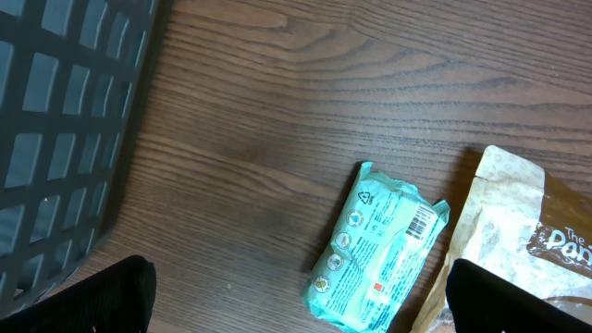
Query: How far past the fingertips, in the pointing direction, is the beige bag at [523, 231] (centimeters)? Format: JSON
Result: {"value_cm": 8.8}
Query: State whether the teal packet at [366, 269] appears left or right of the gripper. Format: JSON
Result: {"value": "right"}
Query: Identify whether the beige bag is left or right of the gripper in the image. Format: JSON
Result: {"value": "right"}
